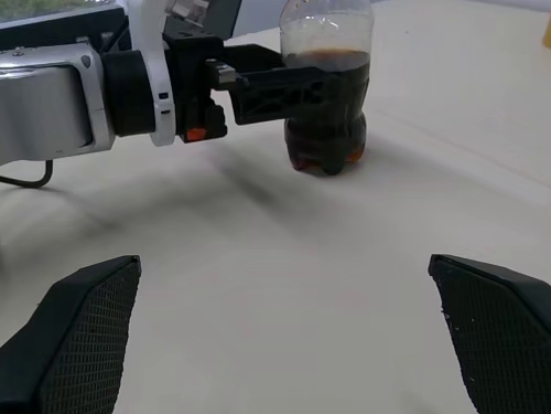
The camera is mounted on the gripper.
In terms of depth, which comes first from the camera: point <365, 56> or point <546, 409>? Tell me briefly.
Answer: Point <546, 409>, by the look of it.
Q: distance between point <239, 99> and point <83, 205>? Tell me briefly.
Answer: About 16.2 centimetres.
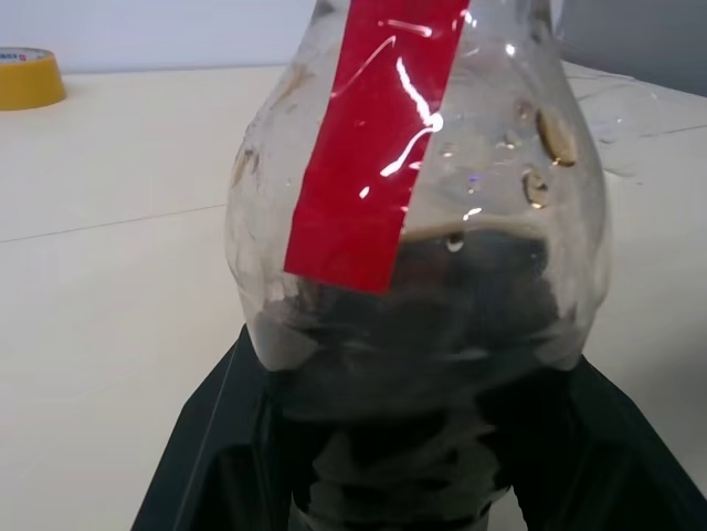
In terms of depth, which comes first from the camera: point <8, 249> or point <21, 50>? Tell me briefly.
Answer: Point <8, 249>, by the look of it.
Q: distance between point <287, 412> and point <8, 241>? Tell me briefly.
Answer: About 23.9 centimetres.
